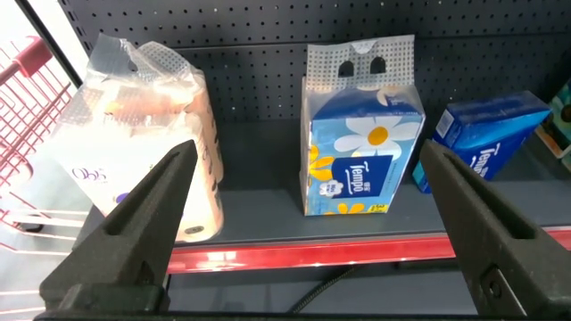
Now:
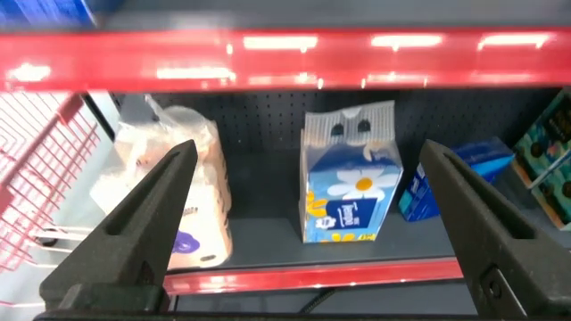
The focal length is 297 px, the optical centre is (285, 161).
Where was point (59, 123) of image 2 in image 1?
[19, 73]
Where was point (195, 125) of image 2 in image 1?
[178, 72]
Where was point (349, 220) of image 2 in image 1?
[358, 186]
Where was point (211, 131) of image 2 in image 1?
[198, 80]
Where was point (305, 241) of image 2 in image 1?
[307, 213]
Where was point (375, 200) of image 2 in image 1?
[390, 158]
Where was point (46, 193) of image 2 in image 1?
[4, 154]
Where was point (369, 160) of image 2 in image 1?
[385, 105]
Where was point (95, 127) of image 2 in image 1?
[66, 85]
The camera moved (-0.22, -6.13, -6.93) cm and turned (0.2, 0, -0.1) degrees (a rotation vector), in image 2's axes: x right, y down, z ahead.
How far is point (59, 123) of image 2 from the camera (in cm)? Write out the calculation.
In image 1: (19, 73)
Lens distortion: small
With the camera's turn undone = (19, 73) rotated by (-0.2, 0, 0.1) degrees = (19, 74)
Shift in y = 74 − 123 = -49 px
Pixels from centre = 74 − 161 = -87 px
Depth = (focal length × move down − pixels from centre × move ahead) ÷ shift = (297 × (-6.13) − (-87) × (-6.93)) ÷ (-49) = (-1820.61 − 602.91) ÷ (-49) = -2423.52 ÷ (-49) = 49.5 cm
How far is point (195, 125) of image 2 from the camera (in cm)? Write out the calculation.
In image 1: (178, 72)
Lens distortion: small
With the camera's turn undone = (178, 72) rotated by (-0.2, 0, 0.1) degrees = (178, 73)
Shift in y = 73 − 125 = -52 px
Pixels from centre = 73 − 161 = -88 px
Depth = (focal length × move down − pixels from centre × move ahead) ÷ shift = (297 × (-6.13) − (-88) × (-6.93)) ÷ (-52) = (-1820.61 − 609.84) ÷ (-52) = -2430.45 ÷ (-52) = 46.7 cm
